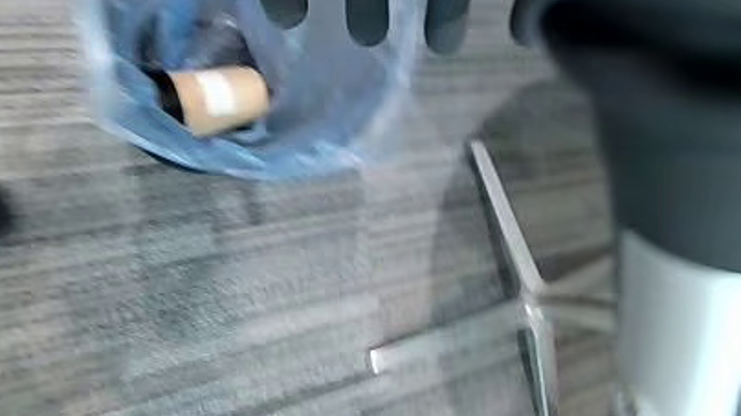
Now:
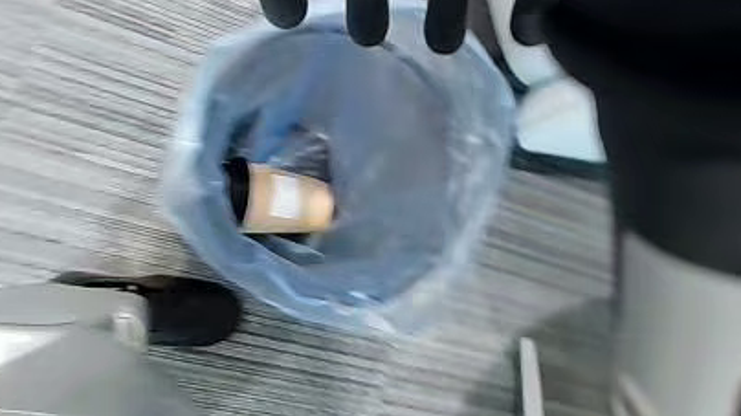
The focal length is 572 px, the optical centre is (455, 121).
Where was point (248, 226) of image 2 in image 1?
[192, 129]
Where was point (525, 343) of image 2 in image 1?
[476, 145]
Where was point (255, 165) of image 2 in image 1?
[175, 73]
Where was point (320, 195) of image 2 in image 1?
[249, 81]
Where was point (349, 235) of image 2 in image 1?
[292, 104]
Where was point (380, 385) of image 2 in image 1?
[364, 225]
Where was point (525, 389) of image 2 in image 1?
[487, 185]
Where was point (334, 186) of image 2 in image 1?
[260, 67]
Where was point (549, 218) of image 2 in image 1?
[464, 39]
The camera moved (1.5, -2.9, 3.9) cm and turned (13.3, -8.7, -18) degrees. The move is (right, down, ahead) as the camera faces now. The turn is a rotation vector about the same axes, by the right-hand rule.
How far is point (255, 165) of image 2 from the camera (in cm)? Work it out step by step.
Match in image 1: (175, 73)
Lens distortion: small
Corrected for the turn = (175, 73) rotated by (-13.3, 8.7, 18) degrees = (283, 137)
Parallax in x = 283 - 255 = 28 px
Pixels from centre = 283 - 455 = -172 px
Depth = (focal length * move right - pixels from centre * move ahead) / parallax = (572 * 1.5 - (-172) * 3.9) / 28 = (858 - (-670.8)) / 28 = 1528.8 / 28 = 54.6 cm
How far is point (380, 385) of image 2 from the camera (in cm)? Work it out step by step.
Match in image 1: (364, 225)
Lens distortion: small
Corrected for the turn = (364, 225) rotated by (-13.3, 8.7, 18) degrees = (397, 343)
Parallax in y = 343 - 385 = -42 px
Pixels from centre = 343 - 121 = 222 px
Depth = (focal length * move down - pixels from centre * move ahead) / parallax = (572 * (-2.9) - 222 * 3.9) / (-42) = (-1658.8 - 865.8) / (-42) = -2524.6 / (-42) = 60.1 cm
